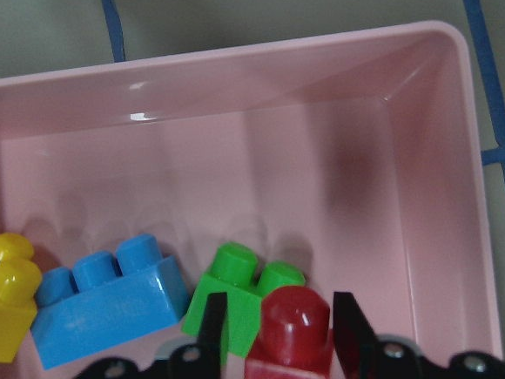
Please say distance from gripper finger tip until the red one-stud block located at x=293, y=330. 1.4 centimeters
